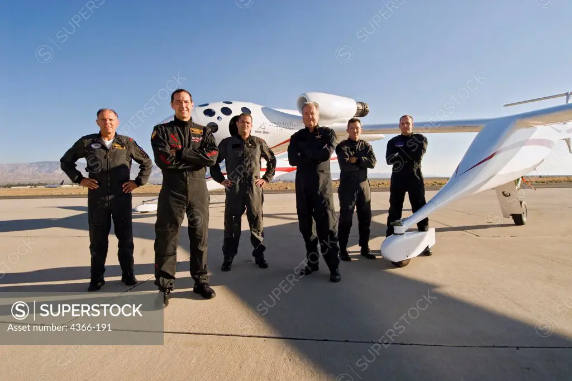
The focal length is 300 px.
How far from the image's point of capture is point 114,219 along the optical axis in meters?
3.16

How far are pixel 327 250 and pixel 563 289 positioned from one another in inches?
85.7

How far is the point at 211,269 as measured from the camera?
3.68 metres

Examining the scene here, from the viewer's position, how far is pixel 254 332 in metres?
2.09

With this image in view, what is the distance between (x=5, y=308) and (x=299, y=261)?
294 cm

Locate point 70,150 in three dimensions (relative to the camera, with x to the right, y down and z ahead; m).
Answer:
(-2.32, -0.43, 3.20)

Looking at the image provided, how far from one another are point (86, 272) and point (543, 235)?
688 centimetres

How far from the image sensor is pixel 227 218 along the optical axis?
12.3ft

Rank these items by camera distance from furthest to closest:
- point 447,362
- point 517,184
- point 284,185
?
1. point 284,185
2. point 517,184
3. point 447,362

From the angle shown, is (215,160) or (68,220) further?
(68,220)

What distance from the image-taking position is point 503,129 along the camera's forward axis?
12.6 ft

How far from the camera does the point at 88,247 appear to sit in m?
5.05

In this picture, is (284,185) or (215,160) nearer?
(215,160)

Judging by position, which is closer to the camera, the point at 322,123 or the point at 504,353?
the point at 504,353

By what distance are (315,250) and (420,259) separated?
144 cm

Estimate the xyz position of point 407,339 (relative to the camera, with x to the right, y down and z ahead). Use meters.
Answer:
(0.80, 0.97, 1.95)

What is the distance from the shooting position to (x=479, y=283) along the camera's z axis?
2.94 m

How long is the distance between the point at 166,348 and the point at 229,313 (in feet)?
1.93

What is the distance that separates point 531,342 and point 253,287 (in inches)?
85.9

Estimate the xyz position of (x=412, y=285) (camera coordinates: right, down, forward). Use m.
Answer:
(1.24, 0.94, 2.93)

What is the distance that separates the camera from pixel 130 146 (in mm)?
3381

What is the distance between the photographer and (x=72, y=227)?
22.9ft

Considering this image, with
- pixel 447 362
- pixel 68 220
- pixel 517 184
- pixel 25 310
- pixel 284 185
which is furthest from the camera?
pixel 284 185
